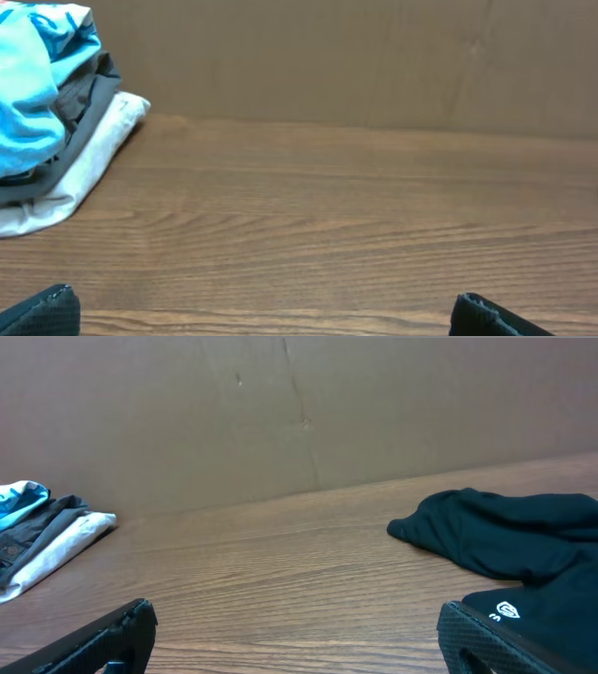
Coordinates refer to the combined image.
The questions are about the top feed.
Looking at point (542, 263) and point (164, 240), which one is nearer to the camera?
point (164, 240)

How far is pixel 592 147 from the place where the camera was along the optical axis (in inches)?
27.48

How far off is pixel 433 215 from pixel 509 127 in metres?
0.36

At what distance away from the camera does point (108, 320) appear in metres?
0.27

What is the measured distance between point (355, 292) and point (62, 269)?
0.805 feet

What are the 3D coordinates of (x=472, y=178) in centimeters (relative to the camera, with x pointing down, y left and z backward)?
(1.4, -23.2, -54.3)

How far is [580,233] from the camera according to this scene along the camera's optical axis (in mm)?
460

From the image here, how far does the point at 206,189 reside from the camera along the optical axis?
0.43 meters

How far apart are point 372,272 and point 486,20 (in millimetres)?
448

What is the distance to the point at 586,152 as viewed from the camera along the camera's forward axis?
0.68 metres

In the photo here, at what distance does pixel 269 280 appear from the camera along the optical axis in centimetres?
33.0

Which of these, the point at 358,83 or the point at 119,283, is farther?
the point at 358,83

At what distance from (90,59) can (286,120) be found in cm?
30.4

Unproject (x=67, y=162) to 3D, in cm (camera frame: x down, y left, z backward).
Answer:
(-0.5, 22.3, -35.8)

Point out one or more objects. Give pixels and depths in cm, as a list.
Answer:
- brown cardboard wall (364, 36): 58.0 cm

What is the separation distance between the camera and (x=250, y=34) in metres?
0.55

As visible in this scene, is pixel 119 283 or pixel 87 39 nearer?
pixel 119 283

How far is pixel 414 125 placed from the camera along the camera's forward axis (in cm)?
67.2
